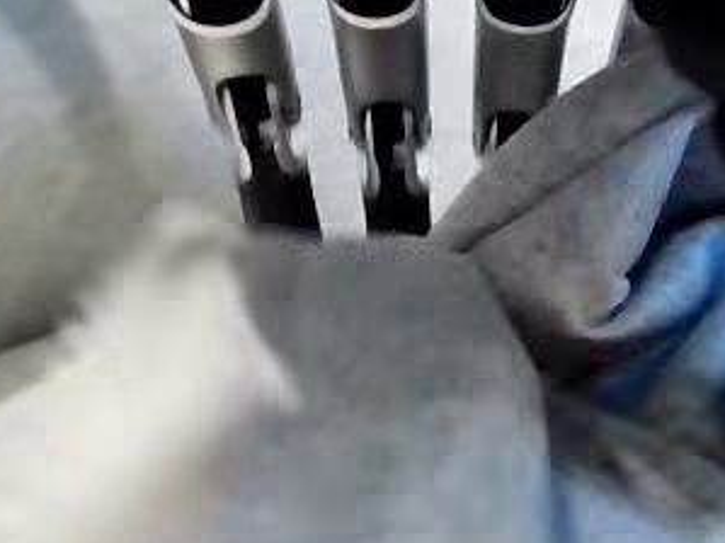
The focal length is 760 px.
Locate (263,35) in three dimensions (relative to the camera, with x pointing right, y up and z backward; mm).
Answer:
(-15, 36, -121)

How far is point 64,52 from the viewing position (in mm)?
168

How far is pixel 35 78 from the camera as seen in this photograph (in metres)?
0.167

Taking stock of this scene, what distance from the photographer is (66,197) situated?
184 mm

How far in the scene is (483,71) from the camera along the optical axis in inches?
5.19

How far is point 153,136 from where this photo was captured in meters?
0.191

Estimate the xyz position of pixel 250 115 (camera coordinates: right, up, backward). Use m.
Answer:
(-0.019, 0.027, -0.136)

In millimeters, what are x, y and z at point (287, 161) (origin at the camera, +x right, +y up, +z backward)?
(-14, 21, -147)

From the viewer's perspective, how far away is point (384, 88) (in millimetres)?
140

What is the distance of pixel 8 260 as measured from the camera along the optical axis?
18.2cm

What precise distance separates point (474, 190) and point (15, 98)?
0.326 ft

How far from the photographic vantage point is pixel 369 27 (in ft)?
0.415

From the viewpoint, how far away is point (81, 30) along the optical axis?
0.168m

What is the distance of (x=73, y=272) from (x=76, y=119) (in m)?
0.038
